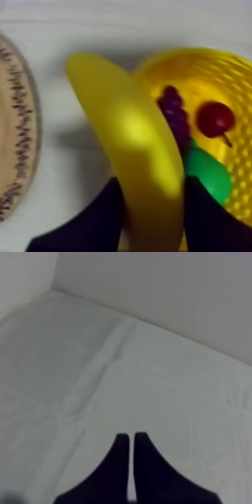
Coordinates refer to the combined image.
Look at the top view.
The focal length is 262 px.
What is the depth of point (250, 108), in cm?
31.9
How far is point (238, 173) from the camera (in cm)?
32.9
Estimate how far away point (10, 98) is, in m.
0.29
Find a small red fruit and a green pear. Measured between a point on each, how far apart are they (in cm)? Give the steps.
Small red fruit: at (215, 119), depth ≈ 31.1 cm
Green pear: at (207, 173), depth ≈ 29.6 cm
Offset in the image plane ≈ 6.5 cm
Depth offset = 31.1 - 29.6 = 1.5 cm
Distance = √(offset in the image plane² + depth offset²) = √(6.5² + 1.5²) = 6.7 cm
